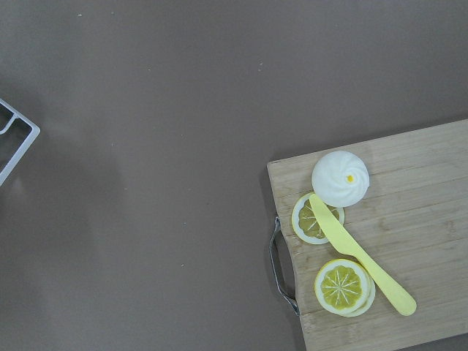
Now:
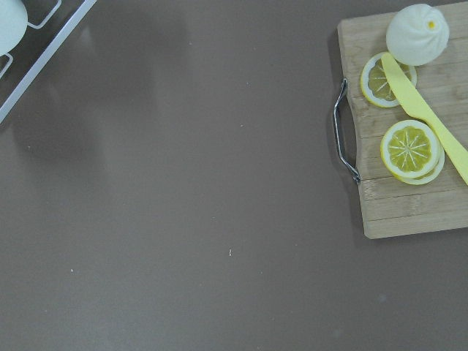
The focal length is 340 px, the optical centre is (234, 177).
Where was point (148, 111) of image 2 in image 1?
[88, 258]
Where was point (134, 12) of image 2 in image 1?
[65, 160]
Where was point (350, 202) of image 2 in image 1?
[293, 330]
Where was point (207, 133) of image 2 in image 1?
[149, 275]
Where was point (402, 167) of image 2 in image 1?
[336, 305]
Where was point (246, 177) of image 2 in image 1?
[191, 315]
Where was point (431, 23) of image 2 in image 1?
[349, 176]
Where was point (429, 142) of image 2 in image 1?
[359, 279]
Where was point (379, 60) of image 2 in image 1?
[307, 200]
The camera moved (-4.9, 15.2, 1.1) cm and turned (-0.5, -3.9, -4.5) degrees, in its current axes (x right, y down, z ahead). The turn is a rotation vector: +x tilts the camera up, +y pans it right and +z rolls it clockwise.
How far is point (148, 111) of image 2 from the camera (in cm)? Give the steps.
Match in image 1: (88, 258)
Lens distortion: small
Without the rotation = (88, 258) rotated by (0.5, 3.9, 4.5) degrees = (109, 242)
Parallax in y = 242 - 111 = 131 px
Pixels from centre = 242 - 177 = 65 px
Depth = (focal length * move down - pixels from centre * move ahead) / parallax = (340 * 15.2 - 65 * 1.1) / 131 = (5168 - 71.5) / 131 = 5096.5 / 131 = 38.9 cm
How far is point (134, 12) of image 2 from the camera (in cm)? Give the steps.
Match in image 1: (65, 160)
Lens distortion: small
Without the rotation = (65, 160) rotated by (0.5, 3.9, 4.5) degrees = (95, 146)
Parallax in y = 146 - 12 = 134 px
Pixels from centre = 146 - 177 = -31 px
Depth = (focal length * move down - pixels from centre * move ahead) / parallax = (340 * 15.2 - (-31) * 1.1) / 134 = (5168 - (-34.1)) / 134 = 5202.1 / 134 = 38.8 cm
